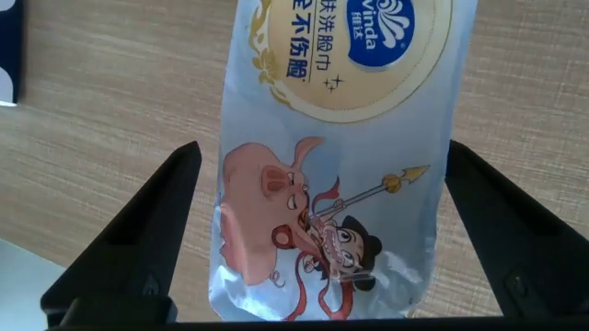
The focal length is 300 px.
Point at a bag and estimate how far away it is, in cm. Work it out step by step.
Location: (344, 65)
Edges: (220, 149), (445, 168)
Span in the image = sqrt((445 - 220)**2 + (168 - 149)**2) = 226 px
Real span ~ 6.9 cm
Depth = focal length * real span / span in the image = 300 * 6.9 / 226 = 9.2 cm
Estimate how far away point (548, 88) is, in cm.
15.8
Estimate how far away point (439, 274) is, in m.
0.179
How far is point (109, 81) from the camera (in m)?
0.240
